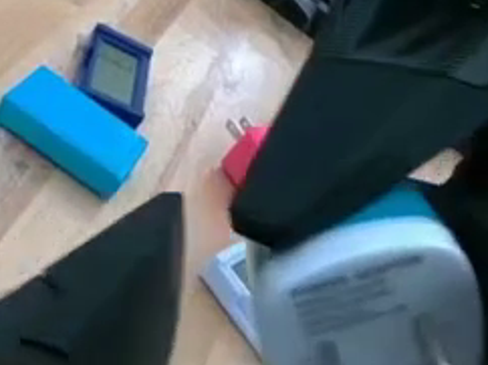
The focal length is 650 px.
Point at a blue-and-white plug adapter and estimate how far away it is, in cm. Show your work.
Position in the image: (370, 307)
Edge pixels: (258, 330), (480, 304)
Size in the image = √((480 − 258)² + (330 − 304)²) = 224 px
Real size ≈ 3.0 cm
Depth = focal length × real size ÷ size in the image = 650 × 3.0 ÷ 224 = 8.7 cm
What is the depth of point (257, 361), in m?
0.274
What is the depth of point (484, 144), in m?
0.153
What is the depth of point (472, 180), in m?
0.156
